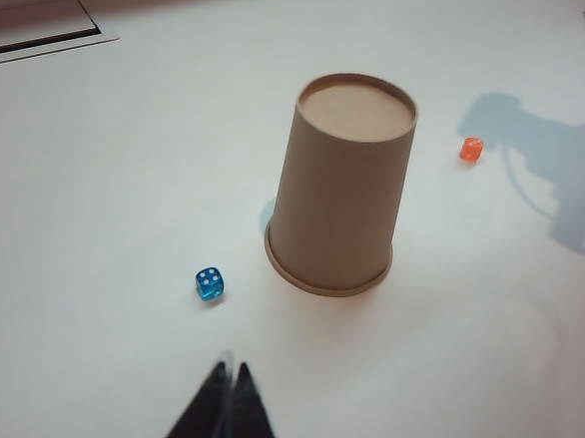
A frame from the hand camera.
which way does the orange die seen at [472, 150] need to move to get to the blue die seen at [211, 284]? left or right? Left
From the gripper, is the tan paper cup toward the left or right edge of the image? Right
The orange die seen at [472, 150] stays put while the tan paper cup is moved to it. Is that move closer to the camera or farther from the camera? Farther
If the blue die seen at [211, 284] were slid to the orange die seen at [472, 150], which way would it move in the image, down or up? Up
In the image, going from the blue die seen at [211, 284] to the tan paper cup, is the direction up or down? Up
